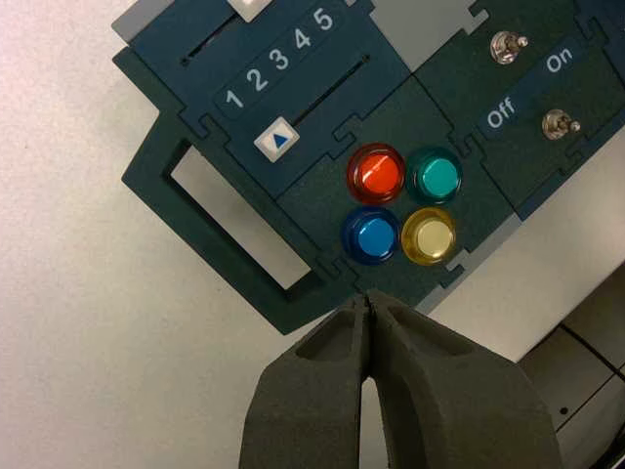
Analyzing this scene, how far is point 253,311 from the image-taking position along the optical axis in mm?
323

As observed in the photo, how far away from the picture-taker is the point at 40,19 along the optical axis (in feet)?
0.892

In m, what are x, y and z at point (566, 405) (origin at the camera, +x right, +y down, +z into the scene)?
(0.308, 0.208, 0.490)

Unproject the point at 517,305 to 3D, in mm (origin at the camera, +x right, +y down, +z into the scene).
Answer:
(177, 61, 355)

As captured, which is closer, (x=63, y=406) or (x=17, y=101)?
(x=17, y=101)

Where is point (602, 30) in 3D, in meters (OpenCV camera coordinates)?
(0.167, -0.118, 0.232)

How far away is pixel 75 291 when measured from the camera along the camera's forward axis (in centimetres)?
30.3

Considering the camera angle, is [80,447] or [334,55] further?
[80,447]

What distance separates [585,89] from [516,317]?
19.9 centimetres

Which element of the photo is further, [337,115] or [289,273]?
[289,273]

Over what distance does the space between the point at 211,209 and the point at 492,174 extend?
187 millimetres

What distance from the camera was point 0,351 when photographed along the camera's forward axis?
0.994ft

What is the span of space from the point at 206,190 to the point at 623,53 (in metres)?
0.276

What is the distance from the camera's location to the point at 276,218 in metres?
0.224

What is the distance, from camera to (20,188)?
28.7cm

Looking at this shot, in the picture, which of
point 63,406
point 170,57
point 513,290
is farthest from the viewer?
point 513,290

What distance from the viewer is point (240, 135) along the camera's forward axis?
214mm

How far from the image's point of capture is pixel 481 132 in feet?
0.763

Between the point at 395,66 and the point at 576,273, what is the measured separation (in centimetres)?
26.5

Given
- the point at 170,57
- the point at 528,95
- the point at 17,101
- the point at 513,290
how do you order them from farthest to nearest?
the point at 513,290
the point at 17,101
the point at 528,95
the point at 170,57

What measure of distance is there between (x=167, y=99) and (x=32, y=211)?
15.2cm

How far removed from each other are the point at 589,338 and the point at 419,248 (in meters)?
0.452

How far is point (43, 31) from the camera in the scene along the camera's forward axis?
0.273 metres
